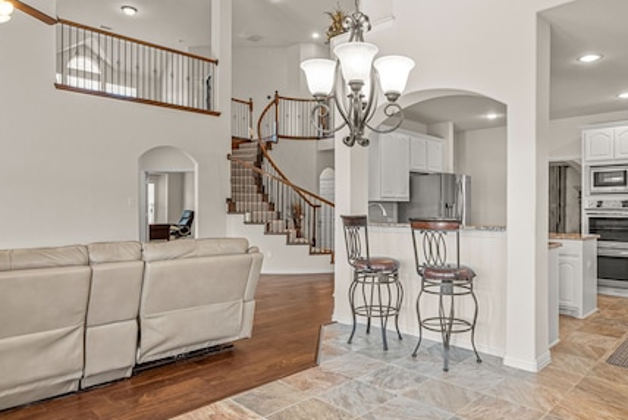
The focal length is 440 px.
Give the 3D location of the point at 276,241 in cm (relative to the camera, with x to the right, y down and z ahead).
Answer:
(-63, 56, 801)

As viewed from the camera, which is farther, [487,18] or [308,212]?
[308,212]

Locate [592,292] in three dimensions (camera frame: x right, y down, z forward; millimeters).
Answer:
(3184, 948, 4794)

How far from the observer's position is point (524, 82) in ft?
10.3

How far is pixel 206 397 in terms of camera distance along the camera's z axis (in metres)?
2.85

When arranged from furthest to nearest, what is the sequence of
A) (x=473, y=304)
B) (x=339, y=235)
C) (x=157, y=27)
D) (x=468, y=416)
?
1. (x=157, y=27)
2. (x=339, y=235)
3. (x=473, y=304)
4. (x=468, y=416)

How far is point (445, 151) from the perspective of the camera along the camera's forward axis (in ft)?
22.2

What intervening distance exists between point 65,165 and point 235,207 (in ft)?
8.92

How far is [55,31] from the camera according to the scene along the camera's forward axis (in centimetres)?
644

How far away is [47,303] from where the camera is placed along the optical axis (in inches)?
106

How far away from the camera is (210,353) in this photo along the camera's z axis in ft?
12.1

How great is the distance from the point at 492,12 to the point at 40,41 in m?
5.84

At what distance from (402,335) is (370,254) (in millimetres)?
840

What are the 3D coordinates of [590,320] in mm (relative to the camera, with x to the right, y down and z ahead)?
(2948, 1178, 4465)

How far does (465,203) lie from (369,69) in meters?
4.88

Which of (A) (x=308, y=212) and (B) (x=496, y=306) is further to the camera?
(A) (x=308, y=212)

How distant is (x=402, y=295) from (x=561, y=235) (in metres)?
2.22

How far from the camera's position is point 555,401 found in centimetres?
260

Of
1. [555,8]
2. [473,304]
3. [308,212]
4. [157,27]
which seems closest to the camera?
[555,8]

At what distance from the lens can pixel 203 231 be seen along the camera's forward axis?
7.73m

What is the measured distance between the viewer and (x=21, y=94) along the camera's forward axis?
6.12 meters

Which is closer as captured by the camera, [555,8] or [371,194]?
[555,8]

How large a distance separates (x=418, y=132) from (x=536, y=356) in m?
4.00
